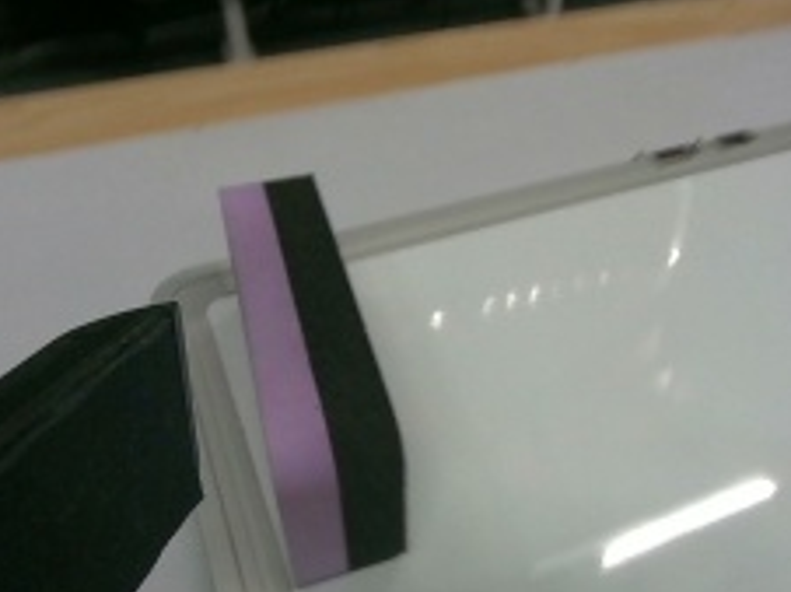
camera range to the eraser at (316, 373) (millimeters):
168
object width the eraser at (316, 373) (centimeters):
2.5
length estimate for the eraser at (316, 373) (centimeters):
10.9
